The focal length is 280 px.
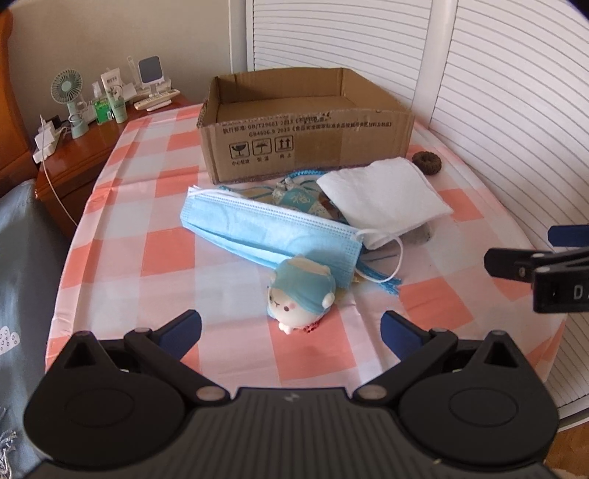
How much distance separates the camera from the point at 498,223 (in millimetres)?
276

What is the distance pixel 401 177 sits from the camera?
10.18 inches

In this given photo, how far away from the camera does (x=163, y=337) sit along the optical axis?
9.4 centimetres

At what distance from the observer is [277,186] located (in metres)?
0.284

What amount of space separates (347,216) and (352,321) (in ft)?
0.297

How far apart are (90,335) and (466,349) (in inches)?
5.12

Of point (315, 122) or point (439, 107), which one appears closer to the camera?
point (315, 122)

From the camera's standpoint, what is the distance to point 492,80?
0.311 m

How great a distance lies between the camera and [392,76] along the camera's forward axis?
1.682 feet

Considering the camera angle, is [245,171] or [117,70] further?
[117,70]

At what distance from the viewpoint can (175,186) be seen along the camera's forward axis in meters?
0.311

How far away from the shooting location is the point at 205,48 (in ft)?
2.644

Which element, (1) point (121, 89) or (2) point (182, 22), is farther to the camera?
(2) point (182, 22)

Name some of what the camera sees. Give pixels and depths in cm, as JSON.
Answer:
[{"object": "patterned pouch", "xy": [294, 200], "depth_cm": 25.0}, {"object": "plush toy", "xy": [300, 290], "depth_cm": 17.4}, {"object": "desk", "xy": [147, 235], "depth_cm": 26.0}]

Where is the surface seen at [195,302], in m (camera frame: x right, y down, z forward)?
(-0.080, 0.046, 0.214)

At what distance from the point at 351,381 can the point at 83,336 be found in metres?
0.166

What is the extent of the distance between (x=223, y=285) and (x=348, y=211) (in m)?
0.126

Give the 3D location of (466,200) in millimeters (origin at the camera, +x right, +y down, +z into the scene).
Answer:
(226, -59, 301)
